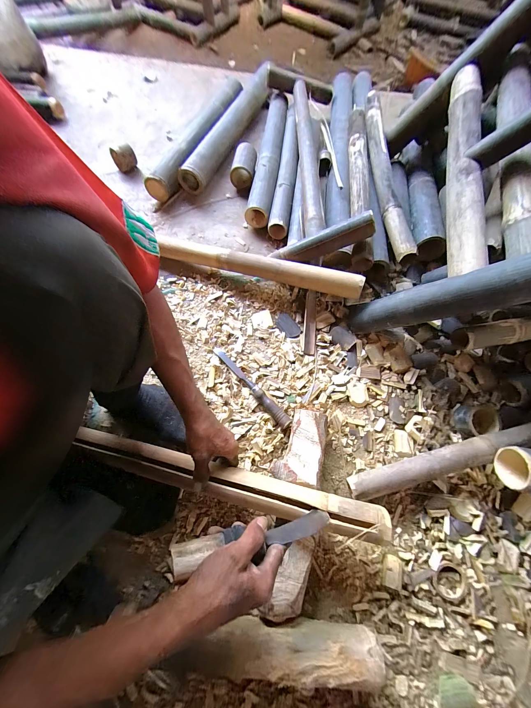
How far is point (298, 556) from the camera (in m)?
0.434
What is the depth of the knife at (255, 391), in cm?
55.8
